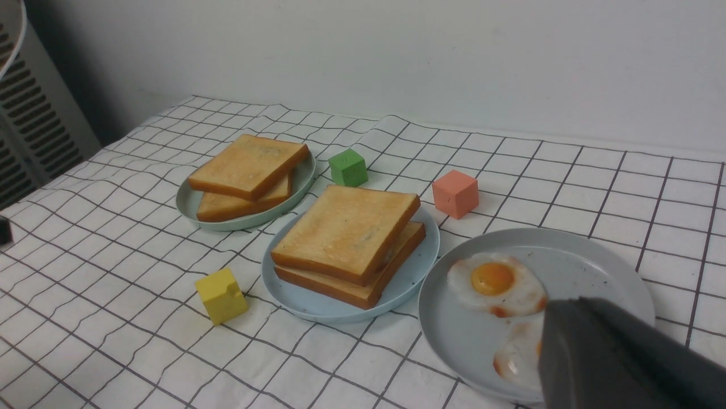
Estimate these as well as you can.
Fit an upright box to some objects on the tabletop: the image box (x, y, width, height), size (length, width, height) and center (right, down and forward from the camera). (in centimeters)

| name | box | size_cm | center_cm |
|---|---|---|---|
| light blue plate | [261, 208, 179, 116] | [18.5, 11.3, 2.0] | [-0.7, 7.3, 50.9] |

